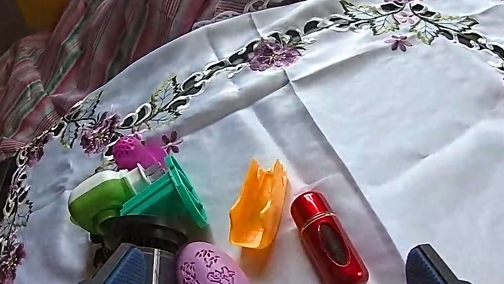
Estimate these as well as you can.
With a dark bar growing down from the image's top, would the glossy red bottle at (330, 243) stay uncovered longer than the green cone?

Yes.

If detections are sorted by top-left-origin y in descending order, which comes first, the green cone or the glossy red bottle at (330, 243)?

The glossy red bottle.

Splitting the image down the middle, would the right piece hold less or more of the green cone than the left piece?

Less.

If the wrist turned the camera toward the green cone, would it be turning left or right?

Left.

